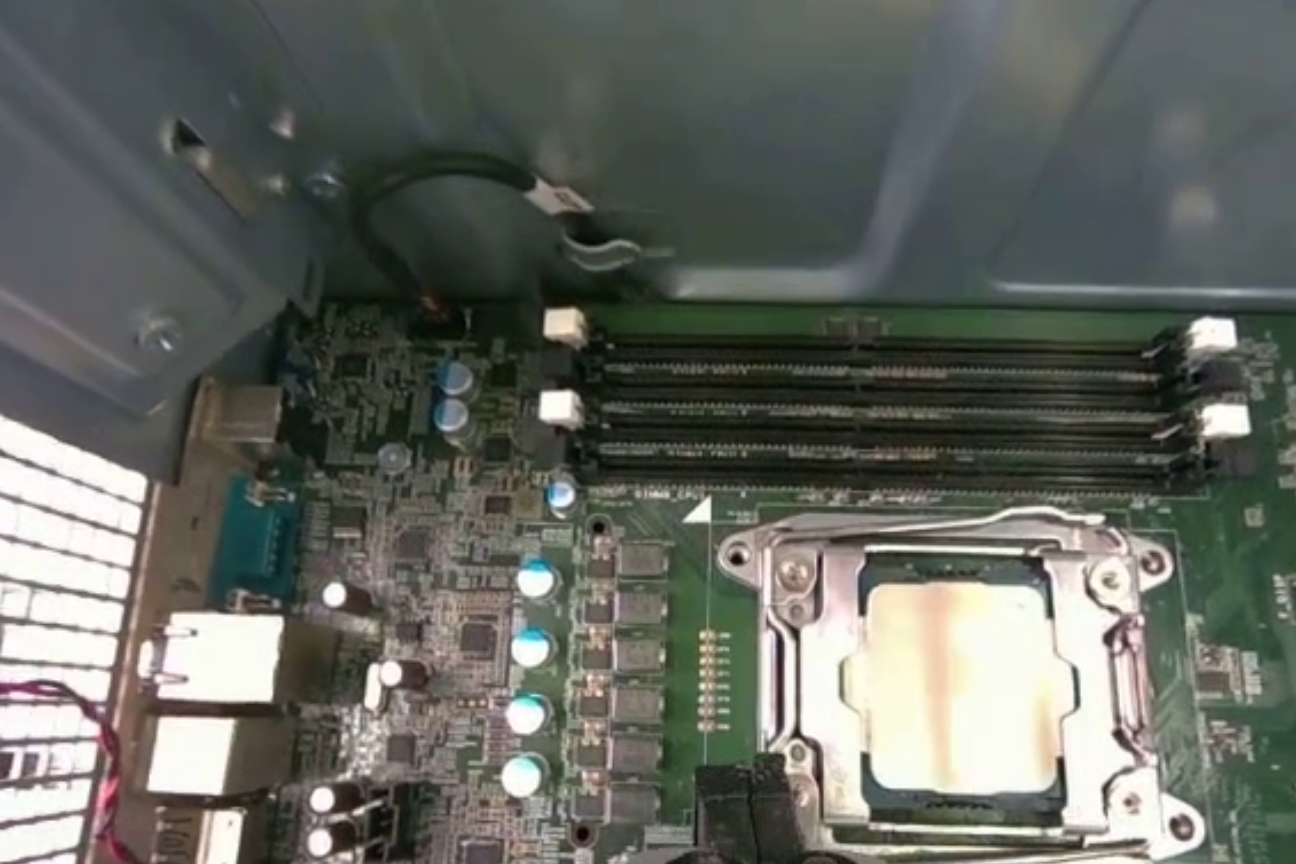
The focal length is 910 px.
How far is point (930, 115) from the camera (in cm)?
15.9
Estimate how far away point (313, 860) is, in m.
0.190
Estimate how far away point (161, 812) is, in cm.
17.8
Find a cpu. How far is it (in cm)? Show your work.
Pixel: (971, 688)
Edges: (842, 687), (1074, 687)
Apparent span = 1074 - 842 = 232 px
True span: about 4.9 cm
Distance from the camera = focal length * true span / apparent span = 910 * 4.9 / 232 = 19.2 cm
